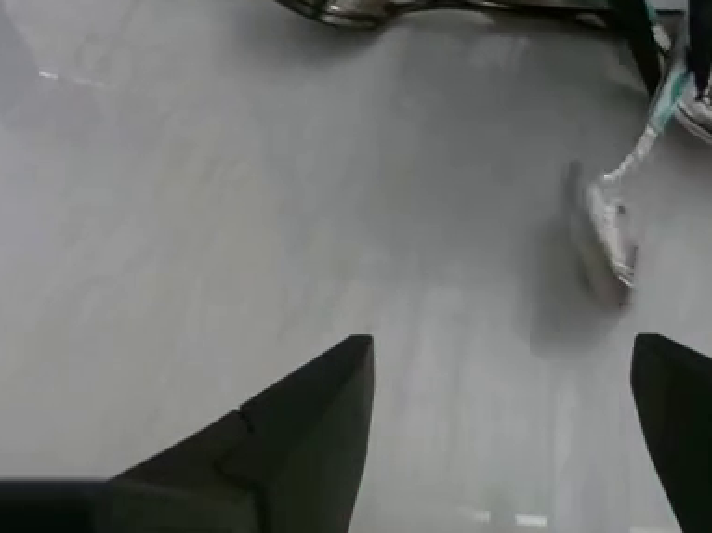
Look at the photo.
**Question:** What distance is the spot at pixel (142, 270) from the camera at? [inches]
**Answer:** 7.9 inches

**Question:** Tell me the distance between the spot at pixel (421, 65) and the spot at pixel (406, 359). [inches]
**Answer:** 5.0 inches

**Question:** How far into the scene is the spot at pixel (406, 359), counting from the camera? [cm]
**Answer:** 18.0 centimetres

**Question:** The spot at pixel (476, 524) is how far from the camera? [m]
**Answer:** 0.155 metres

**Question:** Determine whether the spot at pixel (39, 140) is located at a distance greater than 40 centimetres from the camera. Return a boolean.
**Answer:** false

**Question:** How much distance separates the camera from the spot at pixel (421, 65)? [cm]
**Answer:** 24.2 centimetres

